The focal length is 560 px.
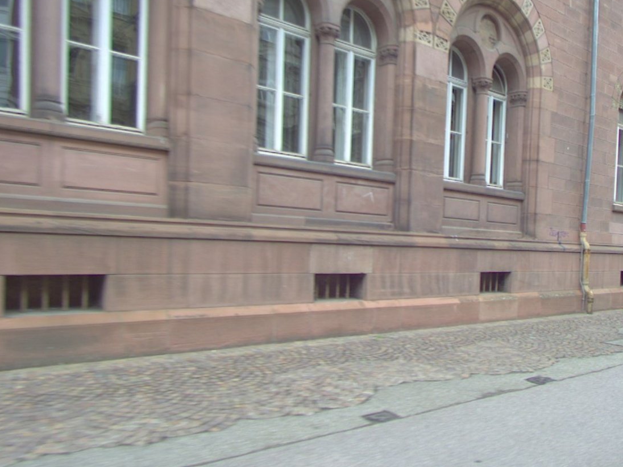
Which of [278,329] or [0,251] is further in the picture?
[278,329]

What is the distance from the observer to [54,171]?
6099 millimetres

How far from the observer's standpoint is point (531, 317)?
9.93m

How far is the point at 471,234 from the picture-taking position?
9.42 meters

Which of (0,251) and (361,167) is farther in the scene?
(361,167)

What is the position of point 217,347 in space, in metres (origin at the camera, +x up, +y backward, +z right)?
(-1.27, -6.61, -1.07)

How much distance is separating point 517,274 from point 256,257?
17.7ft

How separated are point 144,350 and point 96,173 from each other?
1.89 meters

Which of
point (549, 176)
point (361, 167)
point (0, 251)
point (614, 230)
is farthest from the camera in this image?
point (614, 230)

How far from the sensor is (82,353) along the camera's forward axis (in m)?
5.81

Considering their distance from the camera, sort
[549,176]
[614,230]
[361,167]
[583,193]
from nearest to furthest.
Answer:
[361,167], [549,176], [583,193], [614,230]

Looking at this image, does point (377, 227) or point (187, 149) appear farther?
point (377, 227)

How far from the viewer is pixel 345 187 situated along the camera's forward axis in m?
8.21

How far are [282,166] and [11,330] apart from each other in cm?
360

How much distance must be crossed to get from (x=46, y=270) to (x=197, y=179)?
1.84 metres

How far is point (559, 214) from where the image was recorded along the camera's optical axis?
11.0 metres

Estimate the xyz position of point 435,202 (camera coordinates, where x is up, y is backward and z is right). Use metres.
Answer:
(0.48, -8.96, 2.01)

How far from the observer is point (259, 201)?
742 cm

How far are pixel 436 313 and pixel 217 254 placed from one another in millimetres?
3735

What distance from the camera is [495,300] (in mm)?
9549

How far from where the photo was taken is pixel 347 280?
26.8 feet

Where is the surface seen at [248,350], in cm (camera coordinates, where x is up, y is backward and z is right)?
(-130, -654, -72)

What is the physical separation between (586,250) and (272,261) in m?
7.47
